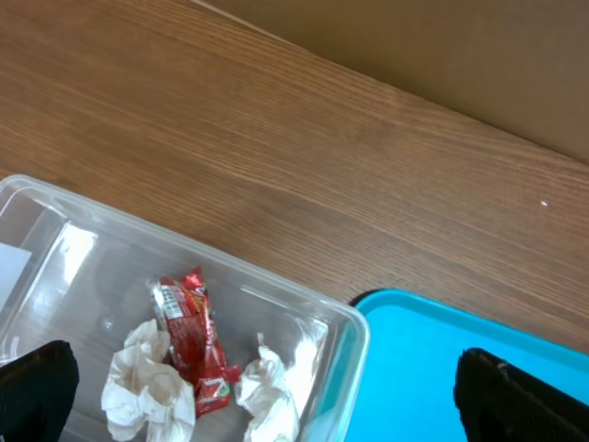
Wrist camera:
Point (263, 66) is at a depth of 18.4 inches.
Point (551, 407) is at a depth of 2.7 inches.
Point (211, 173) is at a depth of 16.9 inches.
